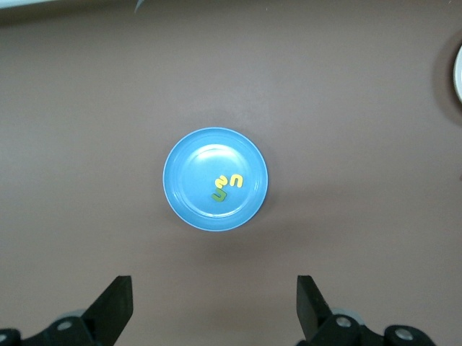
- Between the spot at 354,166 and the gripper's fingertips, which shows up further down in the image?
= the gripper's fingertips
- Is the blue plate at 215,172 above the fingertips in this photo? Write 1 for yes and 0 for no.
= 1
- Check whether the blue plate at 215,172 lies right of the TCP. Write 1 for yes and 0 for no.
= 0
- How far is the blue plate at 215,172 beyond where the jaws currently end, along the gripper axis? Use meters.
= 0.384
